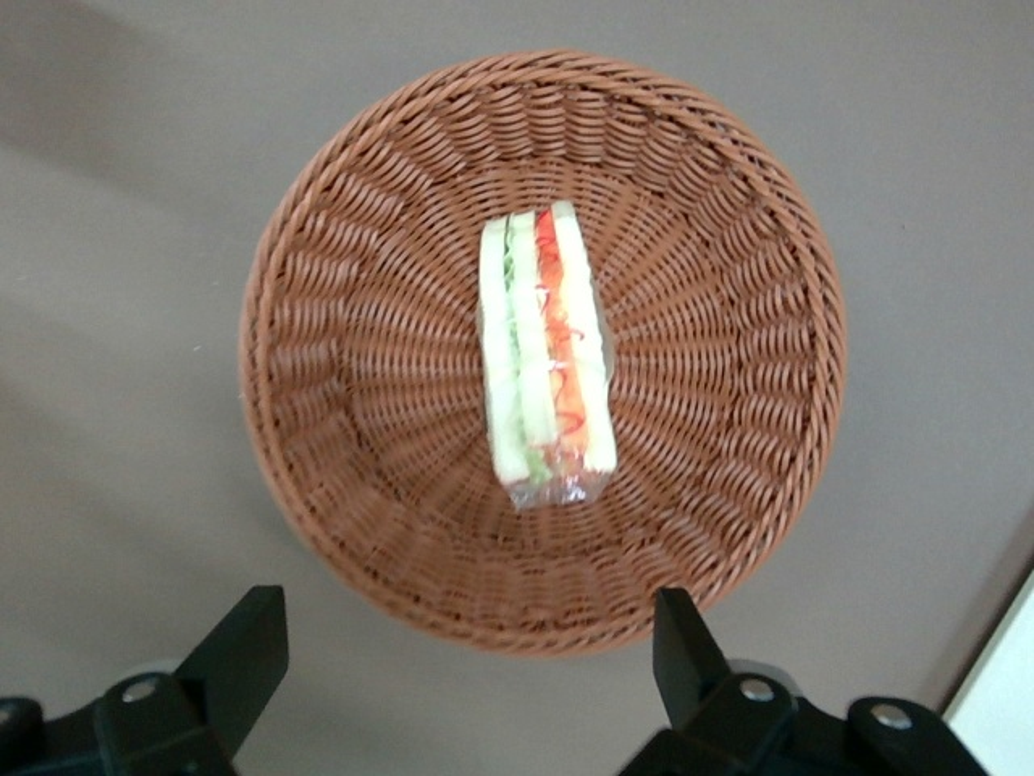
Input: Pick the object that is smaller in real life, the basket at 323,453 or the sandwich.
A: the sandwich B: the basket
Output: A: the sandwich
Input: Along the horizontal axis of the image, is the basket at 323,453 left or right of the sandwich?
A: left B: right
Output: A: left
